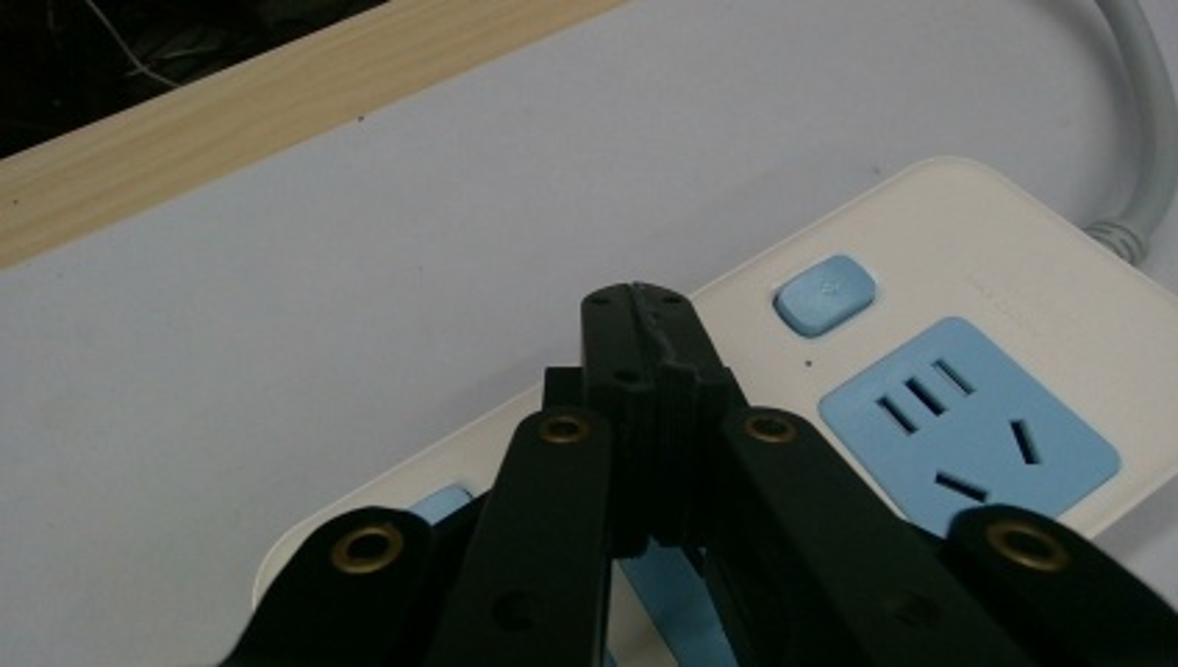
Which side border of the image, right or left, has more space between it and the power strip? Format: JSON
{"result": "left"}
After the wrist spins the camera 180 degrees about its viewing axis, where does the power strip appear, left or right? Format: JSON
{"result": "left"}
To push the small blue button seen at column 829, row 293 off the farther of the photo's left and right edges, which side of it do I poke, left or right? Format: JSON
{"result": "right"}
